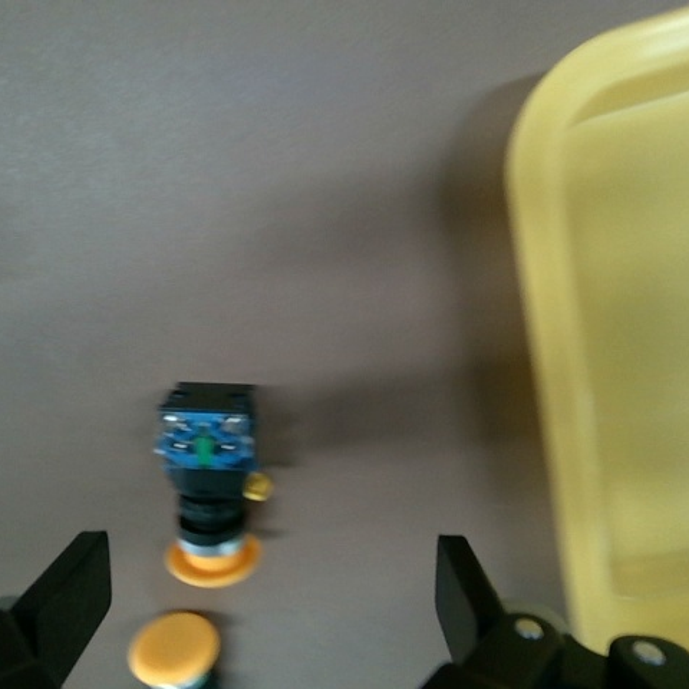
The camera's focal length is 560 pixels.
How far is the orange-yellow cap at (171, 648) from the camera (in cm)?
25.2
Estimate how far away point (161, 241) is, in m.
0.212
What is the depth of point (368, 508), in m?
0.248
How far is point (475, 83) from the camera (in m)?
0.191
